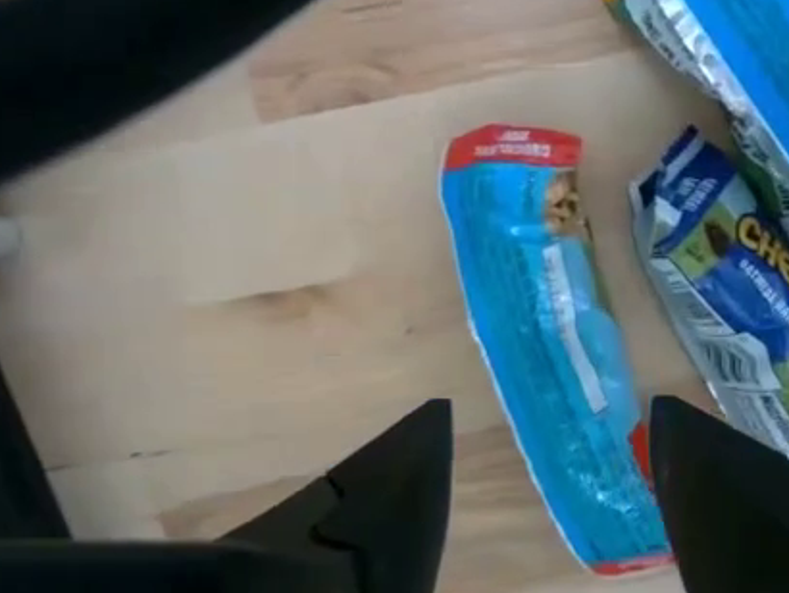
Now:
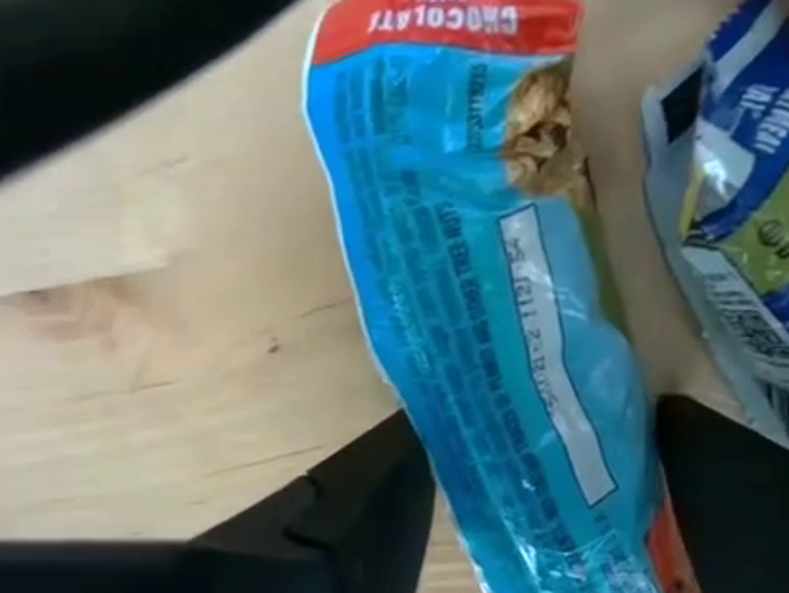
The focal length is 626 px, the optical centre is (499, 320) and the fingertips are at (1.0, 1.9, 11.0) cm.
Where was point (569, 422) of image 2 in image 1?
[580, 363]
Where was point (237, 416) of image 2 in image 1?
[383, 373]
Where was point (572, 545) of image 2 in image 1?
[584, 437]
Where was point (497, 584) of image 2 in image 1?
[540, 470]
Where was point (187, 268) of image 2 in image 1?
[361, 281]
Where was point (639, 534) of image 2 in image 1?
[625, 434]
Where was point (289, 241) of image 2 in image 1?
[424, 266]
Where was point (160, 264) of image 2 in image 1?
[345, 278]
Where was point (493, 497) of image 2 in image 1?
[538, 407]
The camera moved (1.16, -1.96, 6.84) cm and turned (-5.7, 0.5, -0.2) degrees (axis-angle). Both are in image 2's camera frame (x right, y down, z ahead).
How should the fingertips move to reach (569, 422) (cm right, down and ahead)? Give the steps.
In image 1: (580, 363)
Lens distortion: small
Corrected for the turn = (580, 363) rotated by (5.7, -0.5, 0.2) degrees = (574, 301)
Parallax in y = 301 − 422 = -121 px
Pixels from centre = 301 − 320 = -19 px
Depth = (focal length × move down − pixels from centre × move ahead) ÷ parallax = (626 × (-1.96) − (-19) × 6.84) ÷ (-121) = (-1226.96 − (-129.96)) ÷ (-121) = -1097 ÷ (-121) = 9.1 cm
Right of the camera = (x − centre x) × depth ÷ focal length = (569 − 499) × 9.1 ÷ 626 = 1.0 cm
Down from the camera = (y − centre y) × depth ÷ focal length = (422 − 320) × 9.1 ÷ 626 = 1.5 cm
From the fingertips = (right, down, depth) − fingertips = (1.0, 1.5, 9.1) − (1.0, 1.9, 11.0) = (0.0, -0.4, -1.9) cm
Between the fingers? maybe
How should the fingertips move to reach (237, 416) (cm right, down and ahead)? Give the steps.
In image 1: (383, 373)
Lens distortion: small
Corrected for the turn = (383, 373) rotated by (5.7, -0.5, 0.2) degrees = (378, 310)
Parallax in x = 378 − 237 = 141 px
Pixels from centre = 378 − 499 = -121 px
Depth = (focal length × move right − pixels from centre × move ahead) ÷ parallax = (626 × 1.16 − (-121) × 6.84) ÷ 141 = (726.16 − (-827.64)) ÷ 141 = 1553.8 ÷ 141 = 11.0 cm
Right of the camera = (x − centre x) × depth ÷ focal length = (237 − 499) × 11.0 ÷ 626 = -4.6 cm
Down from the camera = (y − centre y) × depth ÷ focal length = (416 − 320) × 11.0 ÷ 626 = 1.7 cm
From the fingertips = (right, down, depth) − fingertips = (-4.6, 1.7, 11.0) − (1.0, 1.9, 11.0) = (-5.6, -0.2, 0.0) cm
Between the fingers? no
